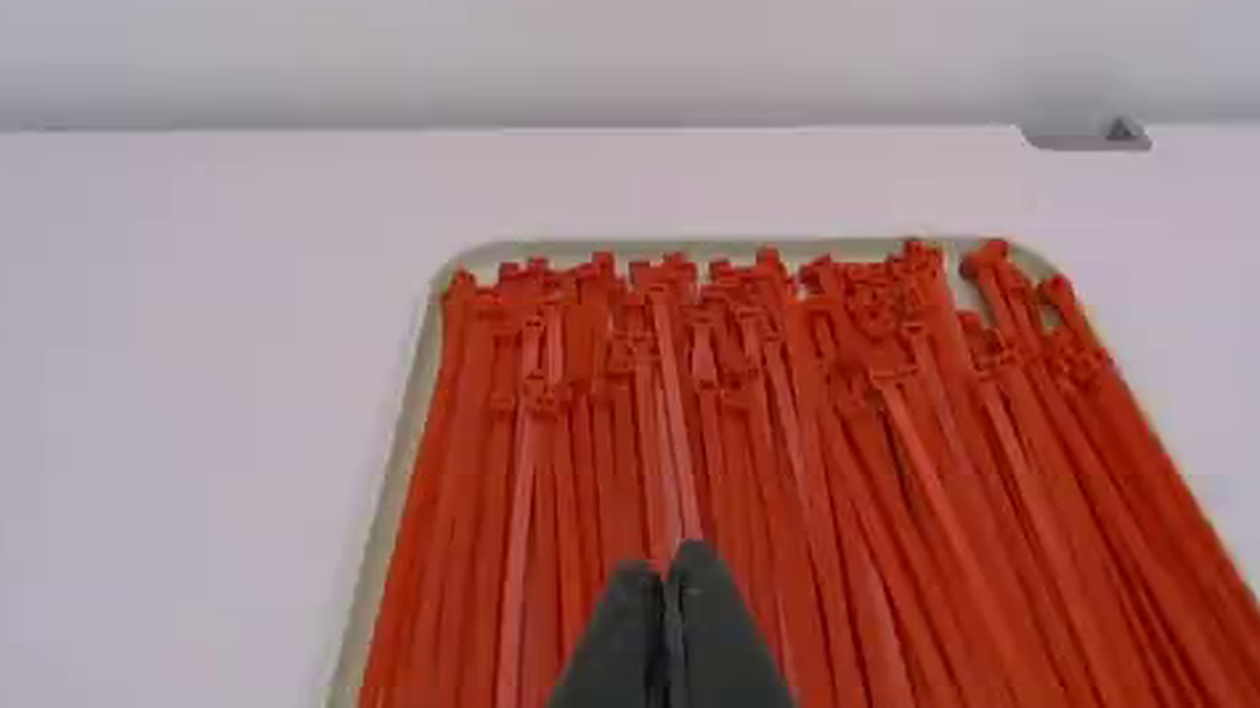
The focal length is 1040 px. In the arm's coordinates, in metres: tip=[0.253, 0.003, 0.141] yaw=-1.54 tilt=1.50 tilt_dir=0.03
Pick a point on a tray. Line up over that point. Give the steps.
Tray: pixel (431, 340)
Spot straight below the gripper: below the image
Error right in the image ≈ -0.091 m
Error up in the image ≈ 0.260 m
Image right, in the arm's axes = (cos(yaw), sin(yaw)) = (cos(-1.54), sin(-1.54)) = (0.031, -1.000)
Image up, in the arm's axes = (-sin(yaw), cos(yaw)) = (1.000, 0.031)
Move = error right × image right + error up × image up = -0.091 × (0.031, -1.000) + 0.260 × (1.000, 0.031) = (0.257, 0.099) m
New position = tip + move = (0.253, 0.003) + (0.257, 0.099) = (0.510, 0.102) m
Length of the move = √(0.257² + 0.099²) = 0.275 m
Lined up to begin with (within 0.02 m)? 0.275 ≥ 0.02, so no
